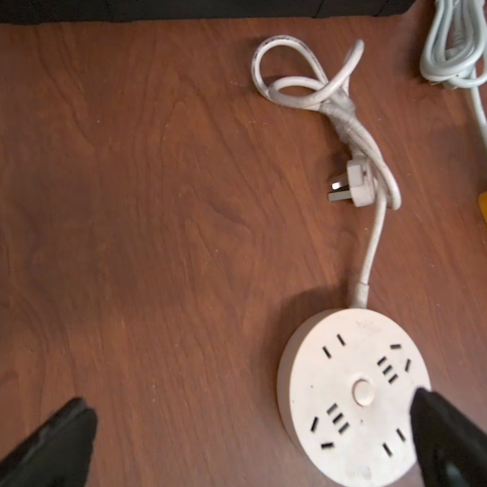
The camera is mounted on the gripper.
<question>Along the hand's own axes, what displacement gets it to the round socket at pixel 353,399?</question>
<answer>right 6.1cm; down 10.9cm; forward 7.9cm</answer>
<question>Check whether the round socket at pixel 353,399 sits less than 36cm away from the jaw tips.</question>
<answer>yes</answer>
